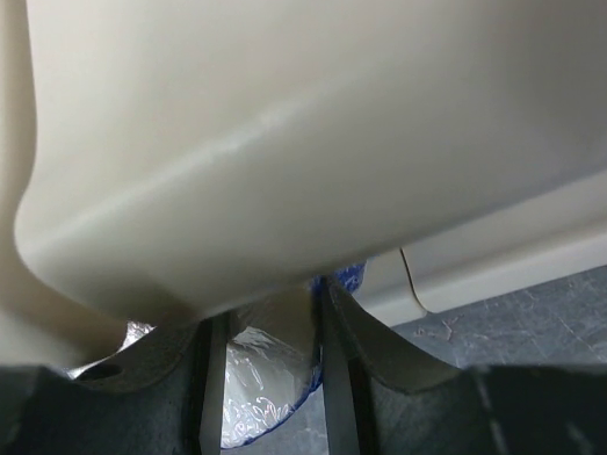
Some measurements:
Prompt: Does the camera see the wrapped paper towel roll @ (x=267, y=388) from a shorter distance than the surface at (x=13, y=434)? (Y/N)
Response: N

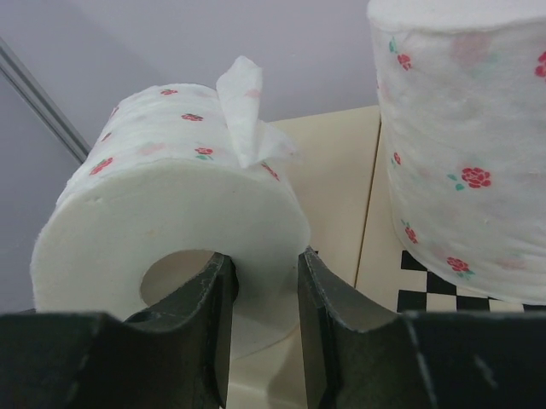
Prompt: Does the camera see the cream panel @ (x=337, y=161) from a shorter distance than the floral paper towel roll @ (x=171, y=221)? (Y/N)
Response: N

